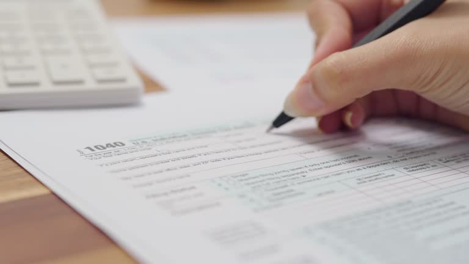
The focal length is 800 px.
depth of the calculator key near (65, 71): 0.333 meters
